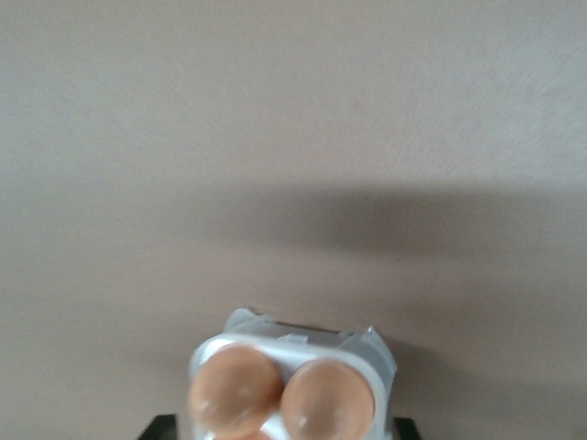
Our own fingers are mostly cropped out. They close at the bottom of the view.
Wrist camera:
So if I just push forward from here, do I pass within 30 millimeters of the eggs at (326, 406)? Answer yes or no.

Yes

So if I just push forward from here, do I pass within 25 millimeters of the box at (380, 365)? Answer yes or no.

No

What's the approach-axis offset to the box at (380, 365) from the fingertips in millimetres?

Looks like 48 millimeters.

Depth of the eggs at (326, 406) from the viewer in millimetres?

That's 183 millimeters.

